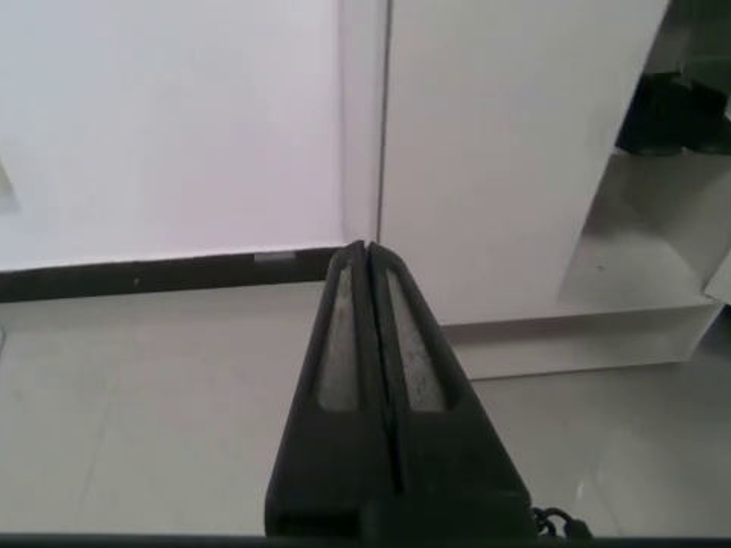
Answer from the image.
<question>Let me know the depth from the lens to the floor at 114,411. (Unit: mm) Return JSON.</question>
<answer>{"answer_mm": 607}</answer>
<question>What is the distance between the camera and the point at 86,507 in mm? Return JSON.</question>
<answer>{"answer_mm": 518}</answer>
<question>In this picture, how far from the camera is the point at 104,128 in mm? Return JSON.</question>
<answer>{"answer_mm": 607}</answer>
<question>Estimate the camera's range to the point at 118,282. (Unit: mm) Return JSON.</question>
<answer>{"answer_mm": 736}</answer>
